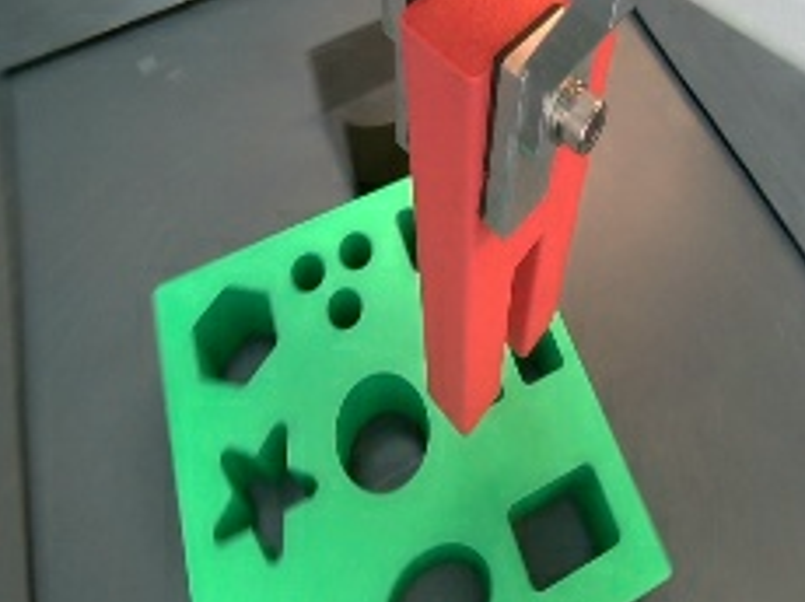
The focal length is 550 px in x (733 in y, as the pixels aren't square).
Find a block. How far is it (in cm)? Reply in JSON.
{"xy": [341, 530], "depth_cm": 28.7}
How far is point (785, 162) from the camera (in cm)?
41.3
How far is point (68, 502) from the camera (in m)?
0.340
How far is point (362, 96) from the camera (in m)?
0.459
